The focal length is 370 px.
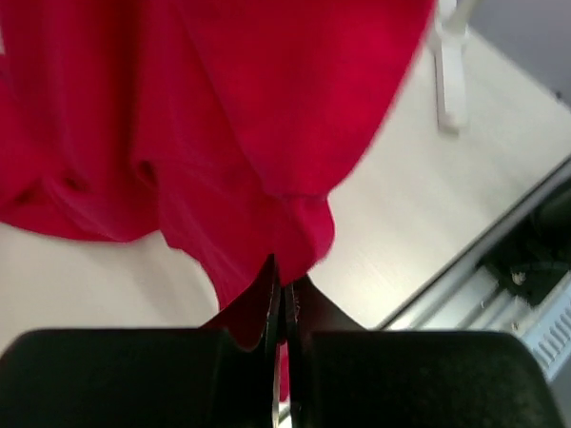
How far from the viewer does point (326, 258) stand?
362 millimetres

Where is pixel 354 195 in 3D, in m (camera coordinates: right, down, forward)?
(0.075, -0.020, 0.404)

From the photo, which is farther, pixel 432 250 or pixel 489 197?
pixel 489 197

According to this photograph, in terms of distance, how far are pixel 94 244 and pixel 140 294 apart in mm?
63

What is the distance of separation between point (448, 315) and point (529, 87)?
0.42 m

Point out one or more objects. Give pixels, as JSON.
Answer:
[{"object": "cloth", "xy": [224, 102]}]

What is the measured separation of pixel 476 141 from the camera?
48.1 cm

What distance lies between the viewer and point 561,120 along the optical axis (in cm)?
53.3

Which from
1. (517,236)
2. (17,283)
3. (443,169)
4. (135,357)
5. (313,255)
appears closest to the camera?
(135,357)

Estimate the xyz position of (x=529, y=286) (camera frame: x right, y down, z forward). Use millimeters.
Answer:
(249, 74, 370)

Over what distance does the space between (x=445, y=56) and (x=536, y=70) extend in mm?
200

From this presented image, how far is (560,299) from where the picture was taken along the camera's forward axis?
0.37 metres

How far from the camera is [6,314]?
292 millimetres

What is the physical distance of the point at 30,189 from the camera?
11.98 inches

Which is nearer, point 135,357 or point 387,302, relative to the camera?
point 135,357

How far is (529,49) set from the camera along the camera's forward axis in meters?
0.60

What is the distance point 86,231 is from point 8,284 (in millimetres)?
71

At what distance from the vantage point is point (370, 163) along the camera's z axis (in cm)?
43.1
